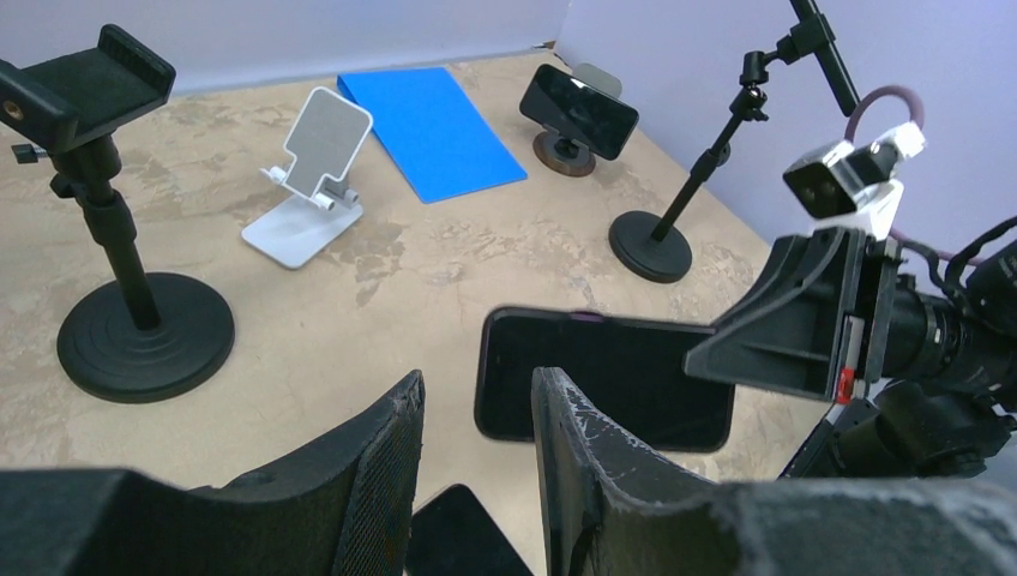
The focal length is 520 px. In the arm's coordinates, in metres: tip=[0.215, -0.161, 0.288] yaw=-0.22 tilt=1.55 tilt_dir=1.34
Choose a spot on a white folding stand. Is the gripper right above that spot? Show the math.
White folding stand: at (305, 222)
Spot straight below the gripper: below the image
Offset right in the image ≈ -0.128 m
Offset up in the image ≈ 0.307 m
Image right, in the arm's axes = (cos(yaw), sin(yaw)) = (cos(-0.22), sin(-0.22)) = (0.976, -0.218)
Image up, in the arm's axes = (-sin(yaw), cos(yaw)) = (0.218, 0.976)
Move = offset right · image right + offset up · image up = -0.128 · (0.976, -0.218) + 0.307 · (0.218, 0.976) = (-0.058, 0.328) m
Target = tip + move = (0.215, -0.161) + (-0.058, 0.328) = (0.157, 0.167) m
Distance to move = √((-0.058)² + 0.328²) = 0.333 m
Lined up (within 0.02 m)? 0.333 ≥ 0.02, so no
